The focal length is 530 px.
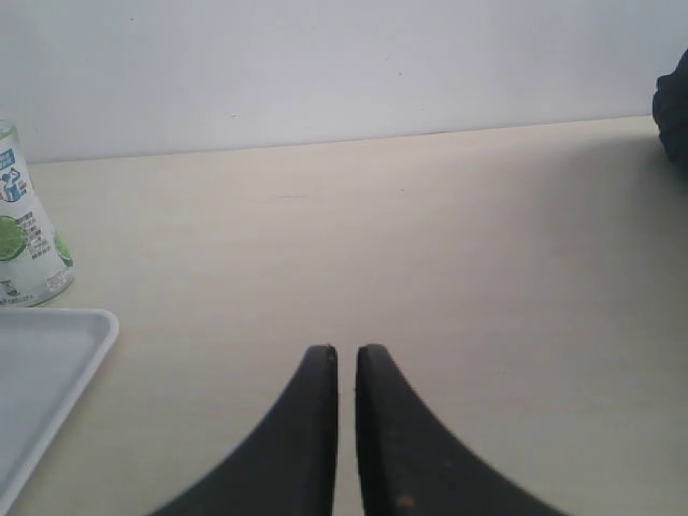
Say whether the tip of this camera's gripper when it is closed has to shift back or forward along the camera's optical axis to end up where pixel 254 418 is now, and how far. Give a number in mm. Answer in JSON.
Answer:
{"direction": "forward", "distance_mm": 217}

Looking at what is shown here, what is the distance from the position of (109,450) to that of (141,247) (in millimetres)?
225

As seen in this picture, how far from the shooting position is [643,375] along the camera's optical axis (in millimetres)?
351

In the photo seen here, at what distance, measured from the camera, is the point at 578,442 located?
0.313m

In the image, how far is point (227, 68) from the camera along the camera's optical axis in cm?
65.5

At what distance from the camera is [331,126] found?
70.2 cm

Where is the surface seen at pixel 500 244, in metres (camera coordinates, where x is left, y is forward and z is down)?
(-0.143, 0.482, 0.007)

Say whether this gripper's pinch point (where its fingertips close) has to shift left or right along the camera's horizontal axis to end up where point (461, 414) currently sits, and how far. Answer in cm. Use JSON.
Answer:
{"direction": "right", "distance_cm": 7.3}

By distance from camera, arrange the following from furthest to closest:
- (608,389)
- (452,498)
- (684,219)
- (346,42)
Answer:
1. (346,42)
2. (684,219)
3. (608,389)
4. (452,498)

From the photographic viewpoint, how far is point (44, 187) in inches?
24.40

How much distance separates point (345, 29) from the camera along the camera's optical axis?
63.3 centimetres

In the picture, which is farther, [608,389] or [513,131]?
[513,131]

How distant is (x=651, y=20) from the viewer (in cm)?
63.9

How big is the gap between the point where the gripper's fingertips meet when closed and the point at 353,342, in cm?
27.2

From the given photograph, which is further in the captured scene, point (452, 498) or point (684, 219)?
point (684, 219)

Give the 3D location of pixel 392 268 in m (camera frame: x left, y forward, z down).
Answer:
(-0.044, 0.461, 0.028)

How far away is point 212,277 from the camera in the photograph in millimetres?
463

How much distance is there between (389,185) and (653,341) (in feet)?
0.982

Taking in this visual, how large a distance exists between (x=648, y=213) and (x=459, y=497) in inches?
20.82

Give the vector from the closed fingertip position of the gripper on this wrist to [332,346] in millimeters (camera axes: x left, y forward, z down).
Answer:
(8, 248, 43)

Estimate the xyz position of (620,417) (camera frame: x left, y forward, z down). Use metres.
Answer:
(-0.169, 0.325, 0.110)

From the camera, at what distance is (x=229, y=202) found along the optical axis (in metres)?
0.572

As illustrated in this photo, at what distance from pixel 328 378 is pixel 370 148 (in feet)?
1.936

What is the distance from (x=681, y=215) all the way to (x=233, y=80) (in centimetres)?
51.3

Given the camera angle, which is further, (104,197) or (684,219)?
(104,197)

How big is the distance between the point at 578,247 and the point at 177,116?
0.503 m

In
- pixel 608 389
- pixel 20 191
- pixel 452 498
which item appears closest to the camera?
pixel 452 498
